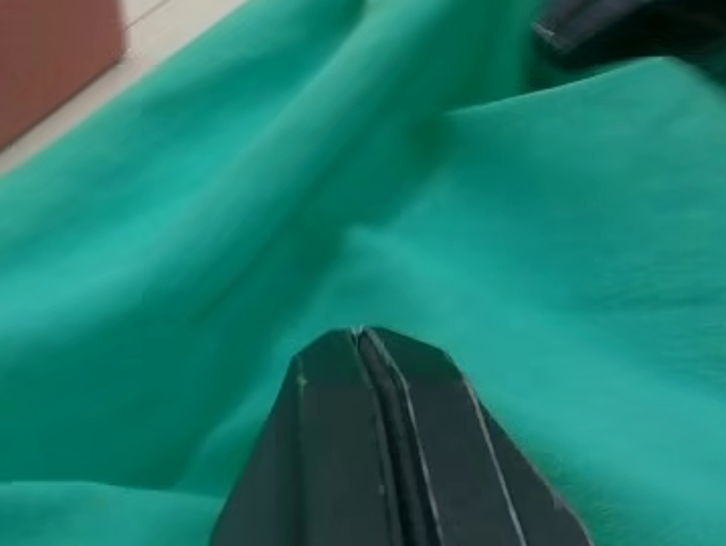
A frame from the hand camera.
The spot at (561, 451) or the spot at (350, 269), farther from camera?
spot at (350, 269)
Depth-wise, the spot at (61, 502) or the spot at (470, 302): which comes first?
spot at (61, 502)
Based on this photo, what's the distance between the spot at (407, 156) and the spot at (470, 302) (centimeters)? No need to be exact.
3
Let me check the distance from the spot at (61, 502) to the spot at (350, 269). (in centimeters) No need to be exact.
6
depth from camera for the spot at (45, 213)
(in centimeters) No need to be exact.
12
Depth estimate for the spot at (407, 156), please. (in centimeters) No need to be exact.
14
